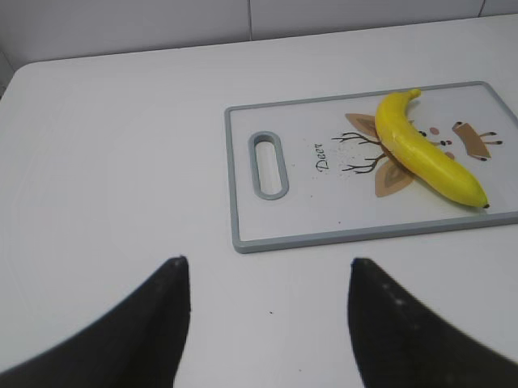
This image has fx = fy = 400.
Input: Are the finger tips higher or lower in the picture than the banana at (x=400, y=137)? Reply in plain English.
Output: The finger tips are lower in the picture.
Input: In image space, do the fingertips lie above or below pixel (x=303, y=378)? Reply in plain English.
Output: The fingertips appear above pixel (x=303, y=378) in the picture.
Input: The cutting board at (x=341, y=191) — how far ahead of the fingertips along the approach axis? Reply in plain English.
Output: The fingertips would come level with the cutting board at (x=341, y=191) after a forward move of 302 millimetres.
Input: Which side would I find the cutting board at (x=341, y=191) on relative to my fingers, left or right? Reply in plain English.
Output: From the hand's current position, the cutting board at (x=341, y=191) is to the right.
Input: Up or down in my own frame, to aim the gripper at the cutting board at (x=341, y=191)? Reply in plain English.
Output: To aim directly at the cutting board at (x=341, y=191), the end effector must shift, in its own frame, down.
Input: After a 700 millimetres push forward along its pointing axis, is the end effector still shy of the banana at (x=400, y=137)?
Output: no
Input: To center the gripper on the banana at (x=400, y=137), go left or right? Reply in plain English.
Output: Relative to my fingers, the banana at (x=400, y=137) is on my right.
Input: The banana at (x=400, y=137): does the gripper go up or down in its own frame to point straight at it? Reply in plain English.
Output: In the gripper's frame, the vertical direction toward the banana at (x=400, y=137) is down.
